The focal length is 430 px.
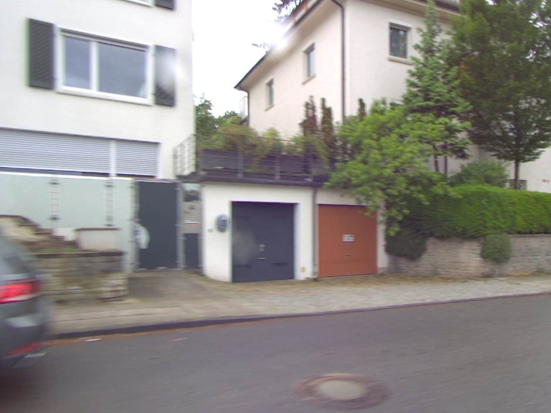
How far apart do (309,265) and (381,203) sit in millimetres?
3348

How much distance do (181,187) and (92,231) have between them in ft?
10.6

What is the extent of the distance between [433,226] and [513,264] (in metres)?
2.53

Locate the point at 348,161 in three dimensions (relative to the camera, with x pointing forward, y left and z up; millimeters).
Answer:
(12013, -2053, 1206)

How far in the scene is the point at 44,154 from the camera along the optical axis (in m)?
12.2

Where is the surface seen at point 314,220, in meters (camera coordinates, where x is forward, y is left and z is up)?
(12.91, -1.17, -0.40)

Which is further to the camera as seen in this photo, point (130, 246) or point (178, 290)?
point (130, 246)

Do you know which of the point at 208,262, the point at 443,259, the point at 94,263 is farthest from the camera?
the point at 443,259

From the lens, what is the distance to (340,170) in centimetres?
1166

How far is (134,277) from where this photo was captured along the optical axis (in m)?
9.65

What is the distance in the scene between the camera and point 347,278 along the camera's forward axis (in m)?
11.6

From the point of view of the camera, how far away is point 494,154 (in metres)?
14.8

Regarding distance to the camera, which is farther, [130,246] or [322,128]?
[322,128]

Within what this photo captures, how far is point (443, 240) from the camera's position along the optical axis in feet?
41.2

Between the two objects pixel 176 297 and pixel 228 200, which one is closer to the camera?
pixel 176 297

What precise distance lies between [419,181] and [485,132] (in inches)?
150

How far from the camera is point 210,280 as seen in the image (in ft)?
31.5

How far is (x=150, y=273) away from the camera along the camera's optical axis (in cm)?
1027

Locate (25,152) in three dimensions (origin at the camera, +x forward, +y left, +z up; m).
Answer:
(12.05, 6.67, 1.39)

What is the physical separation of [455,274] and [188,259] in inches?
288

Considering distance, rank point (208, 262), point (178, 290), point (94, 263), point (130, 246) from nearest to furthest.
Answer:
point (94, 263), point (178, 290), point (130, 246), point (208, 262)

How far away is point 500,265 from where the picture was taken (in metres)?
11.9

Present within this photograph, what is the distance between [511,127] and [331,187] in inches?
260
